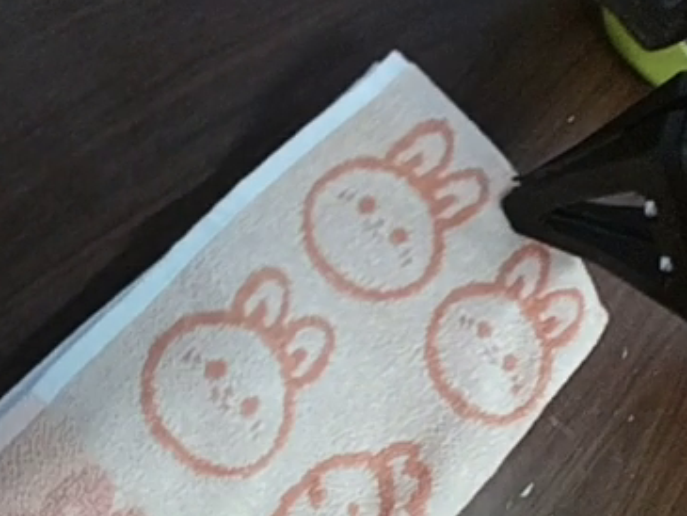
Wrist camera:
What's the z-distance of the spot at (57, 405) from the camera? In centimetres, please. 16.2
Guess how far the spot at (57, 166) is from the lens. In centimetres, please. 18.5
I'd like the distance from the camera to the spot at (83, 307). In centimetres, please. 18.0
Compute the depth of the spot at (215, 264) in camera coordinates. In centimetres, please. 19.2
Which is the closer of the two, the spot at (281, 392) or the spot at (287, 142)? spot at (281, 392)
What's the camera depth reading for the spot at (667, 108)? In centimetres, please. 16.5
